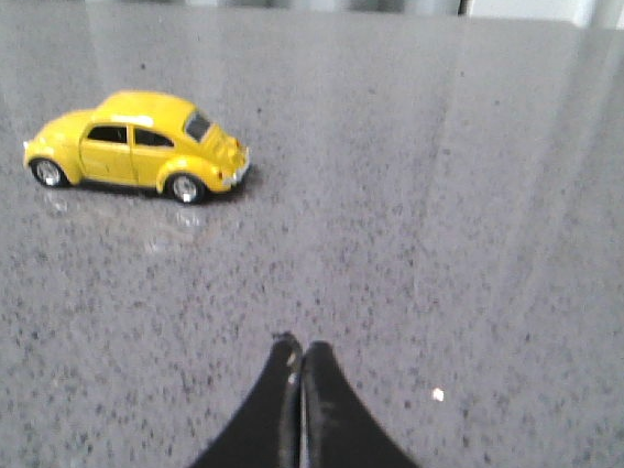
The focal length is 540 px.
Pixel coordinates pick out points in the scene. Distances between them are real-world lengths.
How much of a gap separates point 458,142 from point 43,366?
0.853ft

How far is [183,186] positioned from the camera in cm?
25.7

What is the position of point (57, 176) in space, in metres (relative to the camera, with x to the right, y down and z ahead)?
(-0.125, -0.028, 0.264)

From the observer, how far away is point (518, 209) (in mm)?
275

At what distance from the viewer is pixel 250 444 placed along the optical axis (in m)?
0.07

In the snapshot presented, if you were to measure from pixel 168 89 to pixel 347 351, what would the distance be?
0.27m

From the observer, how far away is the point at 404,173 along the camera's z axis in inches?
11.84

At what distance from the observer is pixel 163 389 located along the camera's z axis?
172mm

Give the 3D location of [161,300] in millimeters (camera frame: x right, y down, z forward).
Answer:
(-58, 25, 206)

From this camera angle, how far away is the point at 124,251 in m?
0.23

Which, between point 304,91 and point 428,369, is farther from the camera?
point 304,91

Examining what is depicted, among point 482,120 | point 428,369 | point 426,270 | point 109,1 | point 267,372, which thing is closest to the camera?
point 267,372

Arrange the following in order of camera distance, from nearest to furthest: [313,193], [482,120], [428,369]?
[428,369] → [313,193] → [482,120]

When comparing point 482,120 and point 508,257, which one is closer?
point 508,257

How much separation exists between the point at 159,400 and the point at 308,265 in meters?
0.09

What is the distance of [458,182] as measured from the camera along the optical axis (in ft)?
0.97

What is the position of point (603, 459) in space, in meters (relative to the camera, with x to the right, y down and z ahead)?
(0.085, 0.066, 0.161)

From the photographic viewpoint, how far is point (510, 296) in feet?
0.72

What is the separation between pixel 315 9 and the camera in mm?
624

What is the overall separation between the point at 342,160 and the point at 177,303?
14.3 cm

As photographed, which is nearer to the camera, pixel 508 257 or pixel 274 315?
pixel 274 315

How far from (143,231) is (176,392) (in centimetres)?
9.3

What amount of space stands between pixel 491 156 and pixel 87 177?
22.5 centimetres
